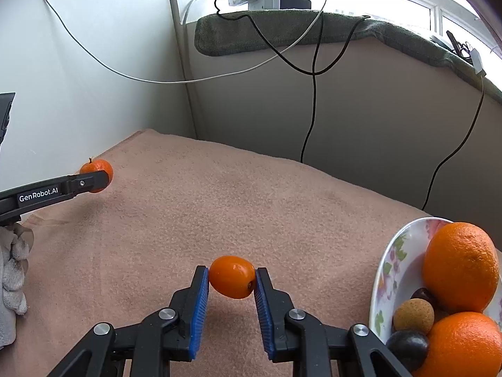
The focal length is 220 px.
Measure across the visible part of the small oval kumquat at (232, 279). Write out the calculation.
Actual span ~ 2.4 cm
Edges: (232, 255), (232, 298)
Apparent span = 298 - 255 = 43 px
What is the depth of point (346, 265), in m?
0.141
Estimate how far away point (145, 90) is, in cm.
32.1
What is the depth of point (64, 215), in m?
0.219
